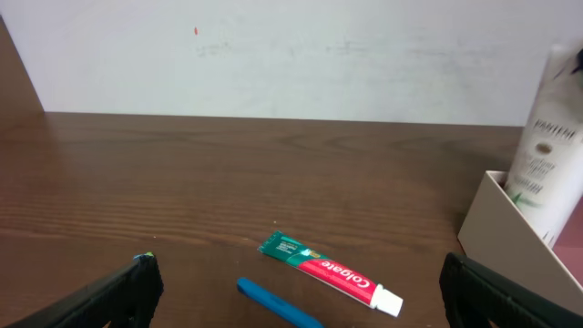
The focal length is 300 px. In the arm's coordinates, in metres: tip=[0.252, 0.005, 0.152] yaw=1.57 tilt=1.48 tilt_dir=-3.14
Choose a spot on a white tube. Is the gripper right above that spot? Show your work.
White tube: pixel (546, 159)
Where the gripper would land: below the image
Offset right in the image ≈ 0.193 m
Offset up in the image ≈ 0.131 m
Image right, in the arm's axes = (cos(yaw), sin(yaw)) = (cos(1.57), sin(1.57)) = (0.001, 1.000)
Image up, in the arm's axes = (-sin(yaw), cos(yaw)) = (-1.000, 0.001)
Move = offset right × image right + offset up × image up = 0.193 × (0.001, 1.000) + 0.131 × (-1.000, 0.001) = (-0.131, 0.193) m
Goal = tip + move = (0.252, 0.005) + (-0.131, 0.193) = (0.121, 0.198) m
Length of the move = √((-0.131)² + 0.193²) = 0.233 m
Lined up (within 0.02 m)? 0.233 ≥ 0.02, so no
